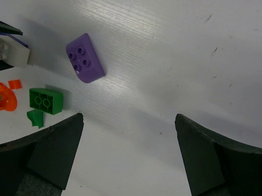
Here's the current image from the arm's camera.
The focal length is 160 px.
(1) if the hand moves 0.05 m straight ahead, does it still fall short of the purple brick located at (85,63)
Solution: Yes.
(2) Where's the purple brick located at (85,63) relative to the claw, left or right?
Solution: Left.
